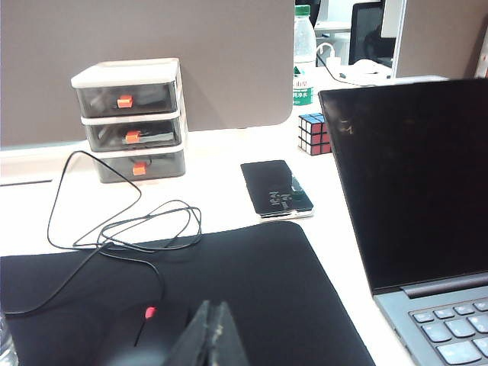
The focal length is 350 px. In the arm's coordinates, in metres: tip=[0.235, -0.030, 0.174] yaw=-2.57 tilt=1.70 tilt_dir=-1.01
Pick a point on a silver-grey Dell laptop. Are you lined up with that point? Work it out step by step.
Silver-grey Dell laptop: pixel (410, 142)
Where the gripper would land if lowered straight down: below the picture
Error right in the picture ≈ 0.161 m
Error up in the picture ≈ 0.260 m
Picture right, in the arm's axes = (cos(yaw), sin(yaw)) = (cos(-2.57), sin(-2.57)) = (-0.841, -0.541)
Picture up, in the arm's axes = (-sin(yaw), cos(yaw)) = (0.541, -0.841)
Move = error right × picture right + error up × picture up = 0.161 × (-0.841, -0.541) + 0.260 × (0.541, -0.841) = (0.005, -0.306) m
Target = tip + move = (0.235, -0.030) + (0.005, -0.306) = (0.240, -0.336) m
Length of the move = √(0.005² + (-0.306)²) = 0.306 m
Lined up (within 0.02 m)? 0.306 ≥ 0.02, so no
